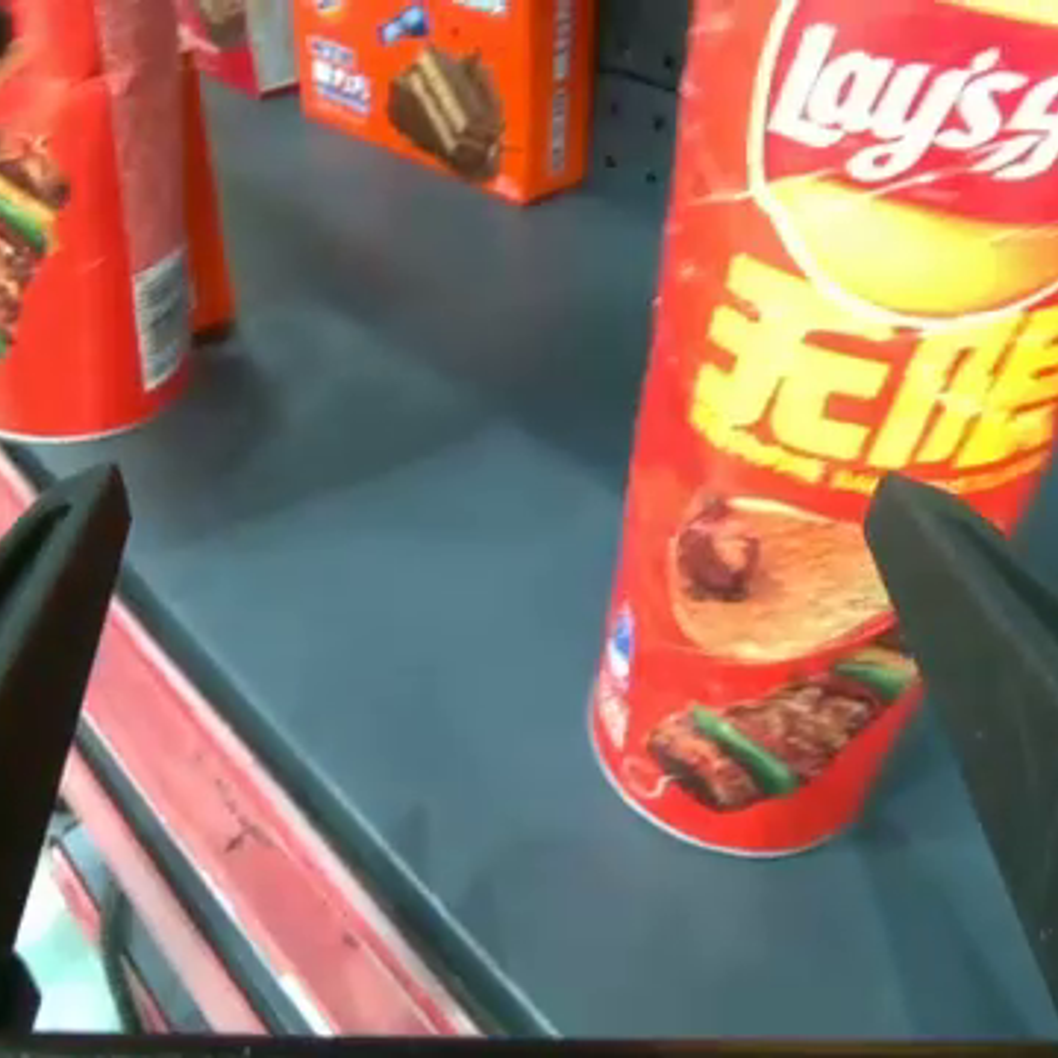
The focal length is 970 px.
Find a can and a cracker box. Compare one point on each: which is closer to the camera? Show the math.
Can: at (947, 148), depth ≈ 10.7 cm
Cracker box: at (451, 77), depth ≈ 44.3 cm
Depths: 10.7 < 44.3
Closer to the camera: can
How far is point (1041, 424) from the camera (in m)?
0.134
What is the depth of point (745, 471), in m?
0.147
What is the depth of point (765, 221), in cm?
12.4
